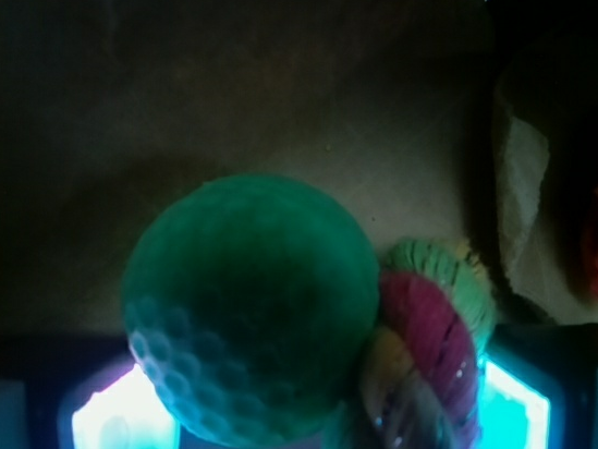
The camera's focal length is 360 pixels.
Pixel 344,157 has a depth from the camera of 7.0 centimeters.
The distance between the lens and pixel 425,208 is 7.2 centimeters.
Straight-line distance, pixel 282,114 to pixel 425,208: 3.3 centimeters.
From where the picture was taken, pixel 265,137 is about 6.9 centimeters away.
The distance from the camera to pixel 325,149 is 7.0 centimeters.
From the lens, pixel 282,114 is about 6.9 centimeters away.
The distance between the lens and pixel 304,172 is 6.9 centimeters.
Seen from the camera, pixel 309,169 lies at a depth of 6.9 centimeters.
